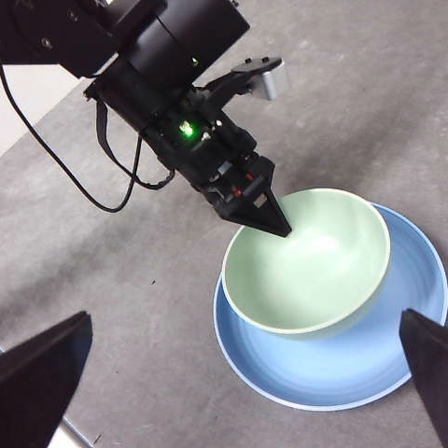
To be horizontally centred in the photo, the green bowl seen at (309, 280) would need to move left.
Looking at the image, the green bowl seen at (309, 280) is positioned relative to the blue plate seen at (344, 371) in this vertical direction: up.
Compared with the blue plate seen at (344, 371), the jaws are further to the left in the image.
